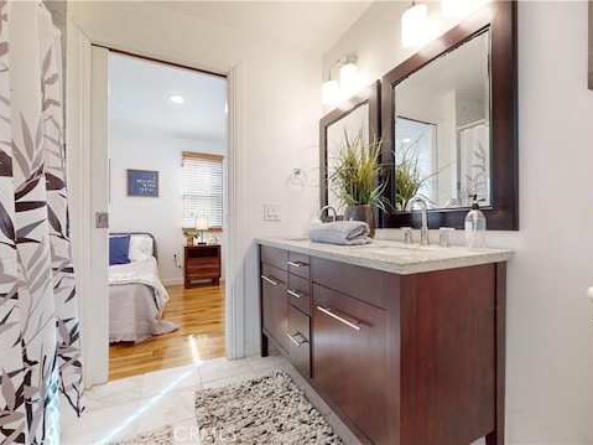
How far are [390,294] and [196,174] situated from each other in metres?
4.50

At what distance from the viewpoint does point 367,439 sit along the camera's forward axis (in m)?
0.97

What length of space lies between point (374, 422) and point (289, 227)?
1.46m

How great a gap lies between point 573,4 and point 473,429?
1405 mm

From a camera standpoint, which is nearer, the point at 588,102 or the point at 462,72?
the point at 588,102

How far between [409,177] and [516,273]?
0.72m

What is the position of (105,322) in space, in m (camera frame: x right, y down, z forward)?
(-1.10, 0.59, 1.88)

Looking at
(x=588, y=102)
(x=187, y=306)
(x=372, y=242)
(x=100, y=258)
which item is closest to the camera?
(x=588, y=102)

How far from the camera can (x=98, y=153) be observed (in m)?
1.85

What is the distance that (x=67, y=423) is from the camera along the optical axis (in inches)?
59.1

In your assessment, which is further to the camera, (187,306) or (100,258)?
(187,306)

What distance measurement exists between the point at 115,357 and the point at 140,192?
286 cm

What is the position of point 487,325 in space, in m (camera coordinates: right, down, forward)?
(0.67, 0.36, 0.96)

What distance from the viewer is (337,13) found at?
1.86m

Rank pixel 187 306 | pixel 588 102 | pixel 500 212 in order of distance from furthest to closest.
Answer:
1. pixel 187 306
2. pixel 500 212
3. pixel 588 102

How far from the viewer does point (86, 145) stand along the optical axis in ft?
5.88

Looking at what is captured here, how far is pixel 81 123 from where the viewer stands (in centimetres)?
177

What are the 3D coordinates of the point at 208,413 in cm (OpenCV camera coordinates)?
(-41, 91, 147)

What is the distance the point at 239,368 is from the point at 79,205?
1.33 meters

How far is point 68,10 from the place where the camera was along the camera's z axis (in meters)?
1.77

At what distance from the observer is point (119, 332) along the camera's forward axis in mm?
2447

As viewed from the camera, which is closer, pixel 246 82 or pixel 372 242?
pixel 372 242

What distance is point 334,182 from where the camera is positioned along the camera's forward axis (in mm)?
1966
